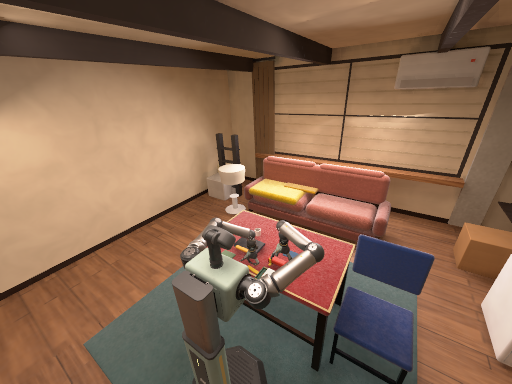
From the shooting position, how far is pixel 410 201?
3.727 metres

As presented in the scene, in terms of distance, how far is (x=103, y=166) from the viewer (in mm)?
3130

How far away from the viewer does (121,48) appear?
7.725 feet

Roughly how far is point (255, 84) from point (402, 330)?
440.5 centimetres

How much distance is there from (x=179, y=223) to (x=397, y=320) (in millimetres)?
3348

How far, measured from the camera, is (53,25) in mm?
1831

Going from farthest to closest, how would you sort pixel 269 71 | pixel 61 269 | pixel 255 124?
pixel 255 124 > pixel 269 71 > pixel 61 269

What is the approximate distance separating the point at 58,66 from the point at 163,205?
7.901ft

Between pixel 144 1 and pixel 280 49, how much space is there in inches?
59.20

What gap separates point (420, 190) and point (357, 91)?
1.946 m

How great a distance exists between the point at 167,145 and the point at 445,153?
4.507m

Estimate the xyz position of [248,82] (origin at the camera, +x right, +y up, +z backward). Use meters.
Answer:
(-0.159, 2.325, -4.576)

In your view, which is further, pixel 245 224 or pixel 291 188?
pixel 291 188

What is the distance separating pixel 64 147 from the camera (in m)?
2.722

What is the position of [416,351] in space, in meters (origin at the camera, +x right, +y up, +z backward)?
(1.391, -1.383, -1.869)

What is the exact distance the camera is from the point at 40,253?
8.997 feet

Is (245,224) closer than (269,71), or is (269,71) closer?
(245,224)

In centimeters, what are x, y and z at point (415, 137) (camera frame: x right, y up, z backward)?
(248.2, 84.8, -335.5)

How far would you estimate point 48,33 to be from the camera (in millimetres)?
1880

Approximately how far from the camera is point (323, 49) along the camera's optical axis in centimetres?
321.7

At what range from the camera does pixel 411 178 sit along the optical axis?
3.419 metres

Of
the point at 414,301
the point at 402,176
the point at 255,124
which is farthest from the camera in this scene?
the point at 255,124

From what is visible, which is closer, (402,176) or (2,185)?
(2,185)
